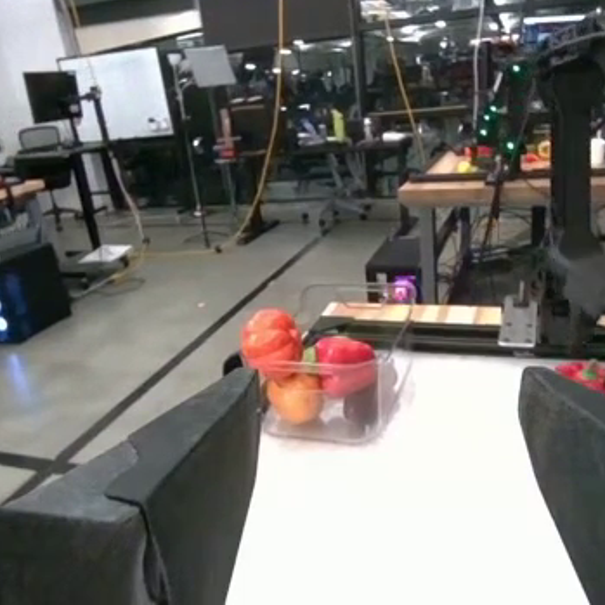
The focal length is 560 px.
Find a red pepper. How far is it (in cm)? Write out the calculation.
Position in the image: (345, 356)
Opposite edges: (340, 337), (354, 393)
Apparent size = √((354 − 340)² + (393 − 337)²) = 58 px
True size ≈ 7.3 cm
Distance = focal length × true size ÷ apparent size = 560 × 7.3 ÷ 58 = 70.5 cm
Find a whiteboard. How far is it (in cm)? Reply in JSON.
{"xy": [127, 75], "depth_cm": 448.7}
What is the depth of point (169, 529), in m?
0.06
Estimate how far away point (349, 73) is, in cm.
447.5
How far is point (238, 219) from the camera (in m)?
5.13
